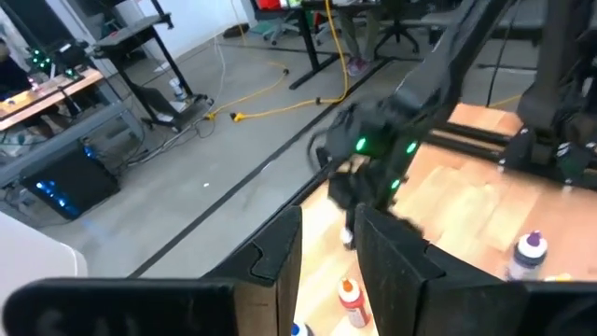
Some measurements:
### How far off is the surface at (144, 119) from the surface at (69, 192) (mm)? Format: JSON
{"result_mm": 1321}

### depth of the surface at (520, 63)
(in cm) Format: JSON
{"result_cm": 226.8}

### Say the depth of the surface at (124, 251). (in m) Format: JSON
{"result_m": 2.101}

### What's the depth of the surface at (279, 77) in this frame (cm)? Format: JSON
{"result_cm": 354.9}

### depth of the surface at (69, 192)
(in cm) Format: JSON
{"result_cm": 251.1}

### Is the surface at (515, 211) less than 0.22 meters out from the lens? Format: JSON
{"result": false}

